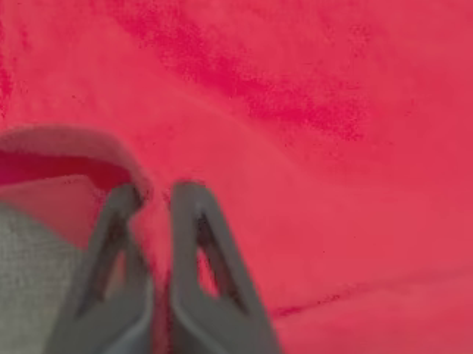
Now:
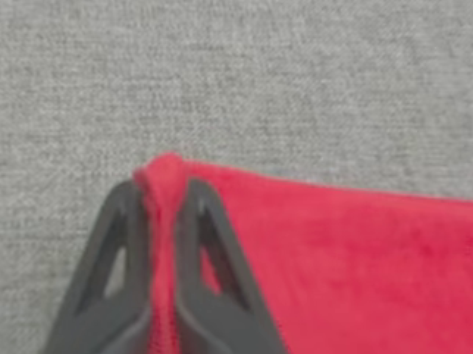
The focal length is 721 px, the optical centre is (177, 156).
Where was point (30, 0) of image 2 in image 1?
out of view
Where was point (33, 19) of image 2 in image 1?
out of view
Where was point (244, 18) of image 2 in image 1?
out of view
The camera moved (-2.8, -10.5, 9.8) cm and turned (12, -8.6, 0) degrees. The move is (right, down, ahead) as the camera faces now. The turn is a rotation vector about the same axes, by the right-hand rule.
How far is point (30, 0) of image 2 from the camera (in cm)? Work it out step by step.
In image 1: out of view, so can't triangulate
Depth by eye ≈ 16.0 cm
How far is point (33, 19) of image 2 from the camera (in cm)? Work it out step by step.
In image 1: out of view, so can't triangulate
Depth by eye ≈ 15.6 cm
